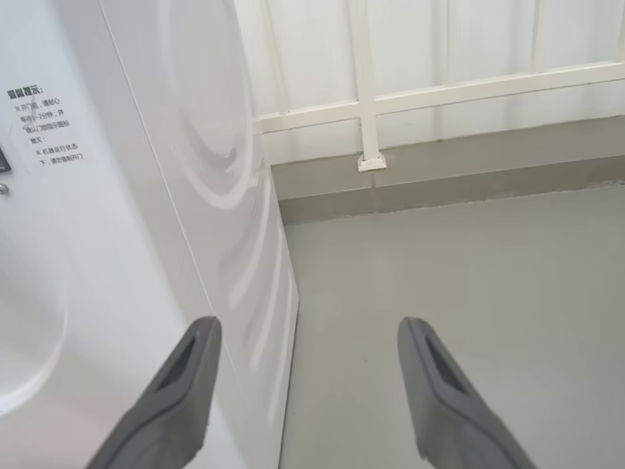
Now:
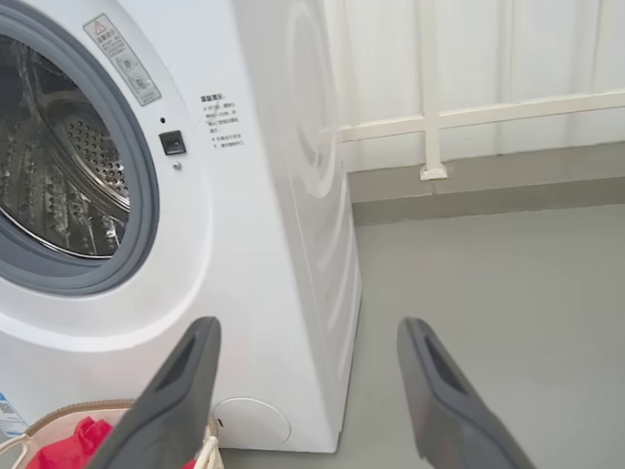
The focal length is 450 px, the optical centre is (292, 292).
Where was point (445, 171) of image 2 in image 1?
[384, 161]
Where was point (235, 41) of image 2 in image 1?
[43, 4]
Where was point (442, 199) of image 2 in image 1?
[381, 192]
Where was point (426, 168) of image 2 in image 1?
[364, 158]
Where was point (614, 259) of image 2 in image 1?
[564, 252]
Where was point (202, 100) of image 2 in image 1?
[11, 96]
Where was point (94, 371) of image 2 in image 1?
out of view
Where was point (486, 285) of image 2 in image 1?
[432, 289]
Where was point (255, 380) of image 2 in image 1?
hidden
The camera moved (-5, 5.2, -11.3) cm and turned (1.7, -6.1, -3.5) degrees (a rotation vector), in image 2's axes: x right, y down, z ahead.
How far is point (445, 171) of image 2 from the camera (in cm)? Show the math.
In image 1: (384, 161)
Lens distortion: small
Without the rotation = (384, 161) rotated by (-1.7, 6.1, 3.5) degrees = (442, 179)
Shift in y = 179 - 171 = 8 px, too small to triangulate
Depth ≈ 128.2 cm
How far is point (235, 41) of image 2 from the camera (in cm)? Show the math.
In image 1: (43, 4)
Lens distortion: small
Without the rotation = (43, 4) rotated by (-1.7, 6.1, 3.5) degrees = (122, 23)
Shift in x = 122 - 235 = -113 px
Pixels from centre = 122 - 292 = -170 px
Depth = (focal length · move right - pixels from centre · move ahead) / shift = (450 · (-5) - (-170) · (-11.3)) / (-113) = (-2250 - 1921) / (-113) = -4171 / (-113) = 36.9 cm
